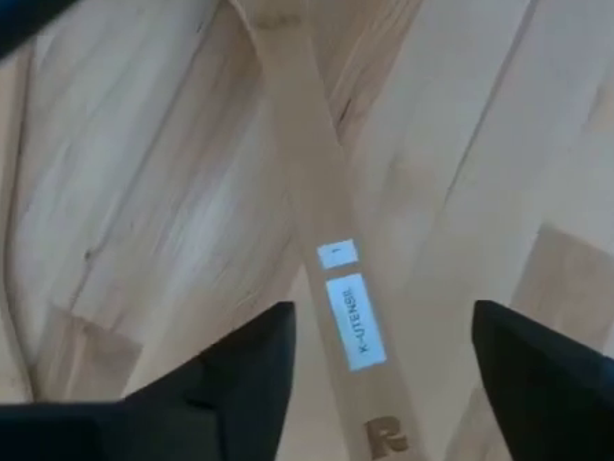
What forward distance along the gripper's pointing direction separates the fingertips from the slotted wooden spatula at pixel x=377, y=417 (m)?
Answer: roughly 0.051 metres
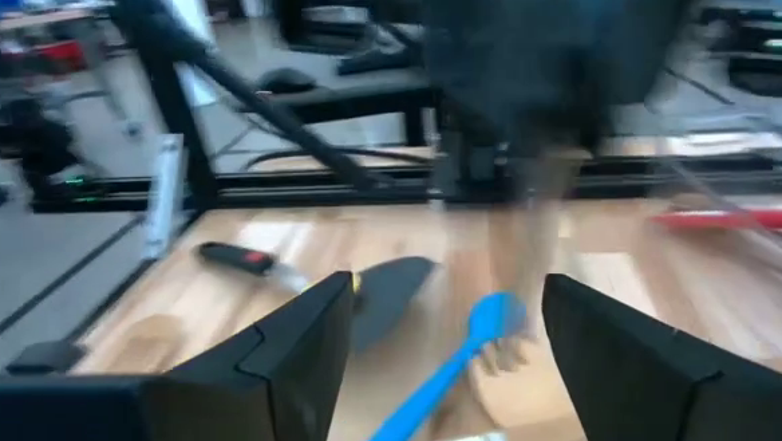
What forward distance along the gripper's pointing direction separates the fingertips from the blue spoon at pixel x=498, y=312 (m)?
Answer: roughly 0.208 metres
